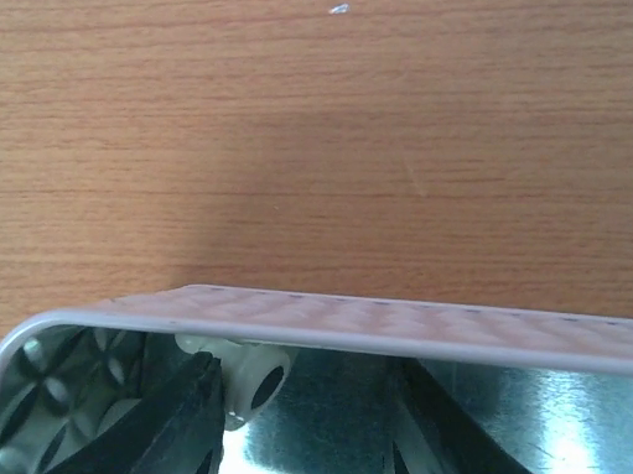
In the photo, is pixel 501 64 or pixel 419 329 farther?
pixel 501 64

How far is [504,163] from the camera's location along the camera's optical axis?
10.4cm

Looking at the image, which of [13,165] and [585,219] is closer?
[585,219]

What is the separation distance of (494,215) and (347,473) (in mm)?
63

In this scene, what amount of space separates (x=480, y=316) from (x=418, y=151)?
3.9 centimetres

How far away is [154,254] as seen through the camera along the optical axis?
0.116 meters

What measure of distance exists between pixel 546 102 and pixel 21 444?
4.56 inches

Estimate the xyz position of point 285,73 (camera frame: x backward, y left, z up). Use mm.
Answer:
(-112, 7, 39)

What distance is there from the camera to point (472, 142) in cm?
10.5

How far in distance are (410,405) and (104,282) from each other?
79 millimetres

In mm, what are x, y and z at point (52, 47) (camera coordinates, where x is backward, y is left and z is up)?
(-123, 70, 50)

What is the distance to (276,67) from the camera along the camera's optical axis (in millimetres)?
113

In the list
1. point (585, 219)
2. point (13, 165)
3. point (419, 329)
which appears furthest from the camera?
point (13, 165)

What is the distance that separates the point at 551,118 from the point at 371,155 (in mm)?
39

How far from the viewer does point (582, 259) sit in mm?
101

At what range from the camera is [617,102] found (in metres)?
0.101

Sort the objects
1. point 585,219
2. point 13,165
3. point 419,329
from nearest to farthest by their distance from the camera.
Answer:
point 419,329 < point 585,219 < point 13,165

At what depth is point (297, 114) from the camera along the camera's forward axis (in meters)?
0.112

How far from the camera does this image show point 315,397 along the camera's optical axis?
0.108m

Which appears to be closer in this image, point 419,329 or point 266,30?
point 419,329

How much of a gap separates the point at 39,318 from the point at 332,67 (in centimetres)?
7.9

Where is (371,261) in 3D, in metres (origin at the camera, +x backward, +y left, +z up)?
(-0.108, -0.012, -0.005)

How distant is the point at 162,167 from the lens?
11.7 cm
